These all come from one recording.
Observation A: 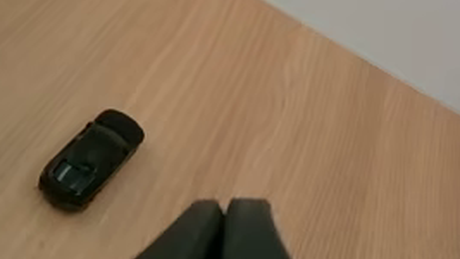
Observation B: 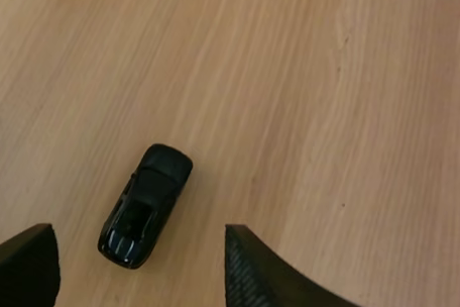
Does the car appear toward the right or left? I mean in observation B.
Left.

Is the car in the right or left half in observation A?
Left.

